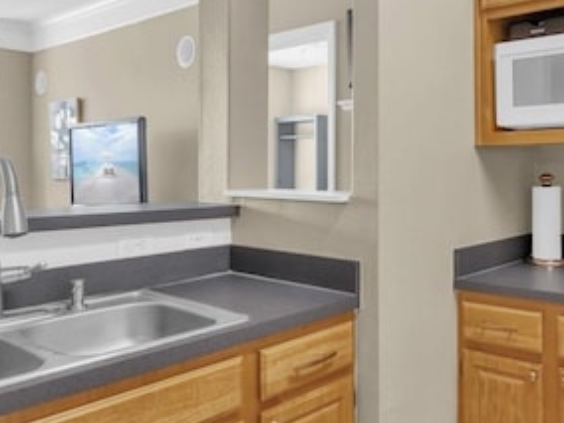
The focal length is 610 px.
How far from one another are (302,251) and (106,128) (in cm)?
299

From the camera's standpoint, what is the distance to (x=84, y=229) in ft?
6.44

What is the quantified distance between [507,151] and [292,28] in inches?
73.1

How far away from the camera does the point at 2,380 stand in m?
1.29

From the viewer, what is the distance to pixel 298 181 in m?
5.45

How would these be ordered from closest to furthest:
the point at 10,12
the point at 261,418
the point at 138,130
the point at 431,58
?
the point at 261,418
the point at 431,58
the point at 138,130
the point at 10,12

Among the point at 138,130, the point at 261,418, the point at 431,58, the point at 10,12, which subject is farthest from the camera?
the point at 10,12

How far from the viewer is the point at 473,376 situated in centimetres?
204

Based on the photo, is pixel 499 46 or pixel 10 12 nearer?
pixel 499 46

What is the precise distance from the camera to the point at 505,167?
2292mm

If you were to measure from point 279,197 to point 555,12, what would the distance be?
48.5 inches

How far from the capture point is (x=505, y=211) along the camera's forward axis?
2.29 metres

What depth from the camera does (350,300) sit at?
1.85m

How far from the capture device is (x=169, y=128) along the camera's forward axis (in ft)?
15.6

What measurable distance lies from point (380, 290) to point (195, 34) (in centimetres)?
308

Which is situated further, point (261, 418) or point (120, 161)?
point (120, 161)

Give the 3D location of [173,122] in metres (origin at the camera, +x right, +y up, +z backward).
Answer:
(-0.75, 0.66, -4.68)

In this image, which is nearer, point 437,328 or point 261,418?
point 261,418

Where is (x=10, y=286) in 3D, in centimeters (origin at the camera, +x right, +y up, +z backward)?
(-70, -19, -184)

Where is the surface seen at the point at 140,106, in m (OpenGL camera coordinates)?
(-1.05, 0.83, -5.01)

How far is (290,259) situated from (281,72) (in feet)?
15.8

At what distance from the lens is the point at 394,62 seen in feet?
6.00

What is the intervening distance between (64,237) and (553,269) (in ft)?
5.37
